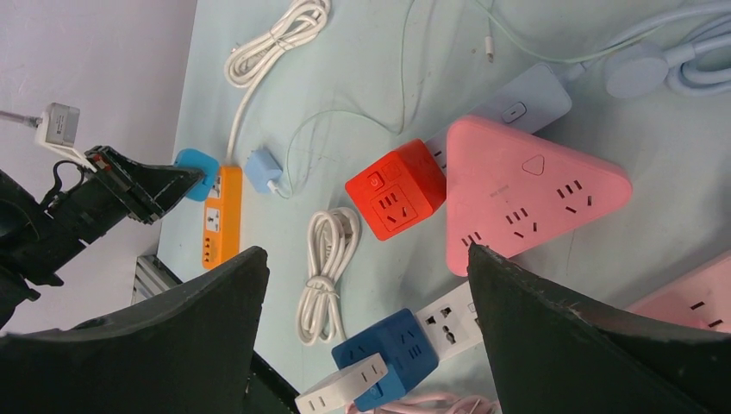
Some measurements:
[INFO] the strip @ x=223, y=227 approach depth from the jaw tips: 24.1 centimeters
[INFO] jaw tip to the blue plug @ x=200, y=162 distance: 43.1 centimeters
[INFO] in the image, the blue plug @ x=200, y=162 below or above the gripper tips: above
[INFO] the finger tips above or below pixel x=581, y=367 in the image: above
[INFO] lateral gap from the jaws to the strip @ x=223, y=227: left: 21.3 centimeters
